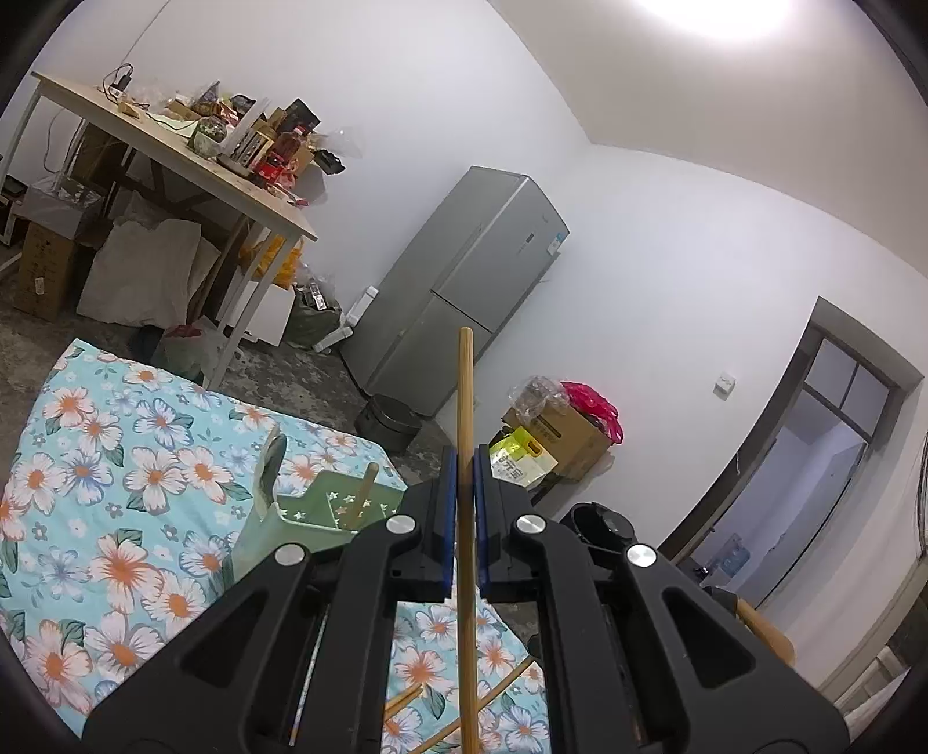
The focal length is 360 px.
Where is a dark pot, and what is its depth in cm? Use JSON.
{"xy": [389, 418], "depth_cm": 163.0}
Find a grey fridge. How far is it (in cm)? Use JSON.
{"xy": [464, 279], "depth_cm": 202.7}
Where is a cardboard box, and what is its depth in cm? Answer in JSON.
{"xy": [569, 430], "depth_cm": 160.8}
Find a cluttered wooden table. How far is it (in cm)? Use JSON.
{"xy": [232, 186], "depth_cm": 65.0}
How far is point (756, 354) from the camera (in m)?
1.390
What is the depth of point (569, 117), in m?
2.435
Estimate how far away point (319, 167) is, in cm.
177.2
